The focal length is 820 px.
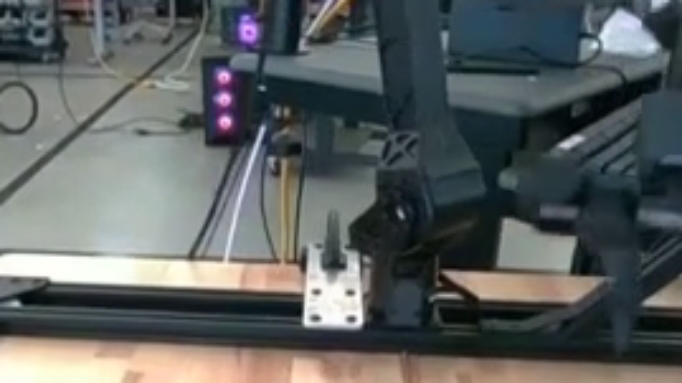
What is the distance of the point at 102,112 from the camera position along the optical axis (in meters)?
4.829

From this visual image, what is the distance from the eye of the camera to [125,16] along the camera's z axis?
243.53 inches

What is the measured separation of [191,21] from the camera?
6.265 metres

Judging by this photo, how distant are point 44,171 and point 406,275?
3418 millimetres

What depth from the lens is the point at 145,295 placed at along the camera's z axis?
0.723 m

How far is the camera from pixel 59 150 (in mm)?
4095

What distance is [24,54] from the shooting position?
5.628 meters

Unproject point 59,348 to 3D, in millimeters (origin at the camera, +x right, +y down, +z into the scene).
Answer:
(-234, 130, 655)

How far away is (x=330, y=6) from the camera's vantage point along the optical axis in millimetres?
1262

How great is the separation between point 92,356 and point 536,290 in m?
0.417

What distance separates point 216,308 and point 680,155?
423mm

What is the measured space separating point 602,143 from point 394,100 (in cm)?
39.3

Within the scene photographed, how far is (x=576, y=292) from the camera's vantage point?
2.645 ft

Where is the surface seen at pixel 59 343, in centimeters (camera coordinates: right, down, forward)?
(-23.7, 12.7, 66.4)

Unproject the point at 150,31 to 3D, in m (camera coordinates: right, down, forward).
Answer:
(-1.443, -1.191, 6.257)

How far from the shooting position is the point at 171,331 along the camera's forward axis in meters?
0.677
